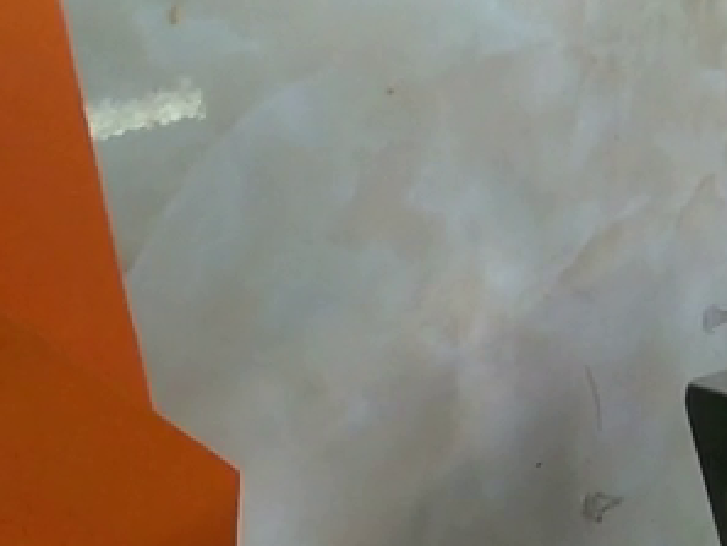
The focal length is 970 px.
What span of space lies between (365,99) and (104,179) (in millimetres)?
39

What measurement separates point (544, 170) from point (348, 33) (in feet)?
0.15

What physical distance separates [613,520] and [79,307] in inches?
4.55

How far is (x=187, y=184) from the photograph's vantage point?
0.368 feet

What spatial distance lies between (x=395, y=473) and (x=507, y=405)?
2.6 centimetres

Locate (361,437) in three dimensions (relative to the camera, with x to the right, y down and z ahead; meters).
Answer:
(0.000, 0.022, 0.132)

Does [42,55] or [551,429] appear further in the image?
[551,429]

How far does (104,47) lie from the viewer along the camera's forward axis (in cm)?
10.4

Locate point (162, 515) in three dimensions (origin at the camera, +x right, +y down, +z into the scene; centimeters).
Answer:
(-2.0, 2.5, 10.0)

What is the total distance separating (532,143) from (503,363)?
3.6cm

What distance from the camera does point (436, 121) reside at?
0.14 m

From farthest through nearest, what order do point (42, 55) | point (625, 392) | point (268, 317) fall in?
point (625, 392) > point (268, 317) > point (42, 55)

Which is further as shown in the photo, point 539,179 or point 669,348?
point 669,348

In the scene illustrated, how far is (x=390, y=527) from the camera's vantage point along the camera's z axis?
13.7 cm

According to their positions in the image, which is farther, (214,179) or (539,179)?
(539,179)

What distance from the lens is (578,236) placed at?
0.17 meters

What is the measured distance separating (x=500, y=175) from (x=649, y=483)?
0.08 m

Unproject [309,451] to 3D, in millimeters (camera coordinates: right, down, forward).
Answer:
(-7, 23, 126)

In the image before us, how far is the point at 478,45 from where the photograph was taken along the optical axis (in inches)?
5.68

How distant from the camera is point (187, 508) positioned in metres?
0.10

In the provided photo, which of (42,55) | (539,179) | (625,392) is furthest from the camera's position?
(625,392)

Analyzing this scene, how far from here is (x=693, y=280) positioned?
7.60 inches

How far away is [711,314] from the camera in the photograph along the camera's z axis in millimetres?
199
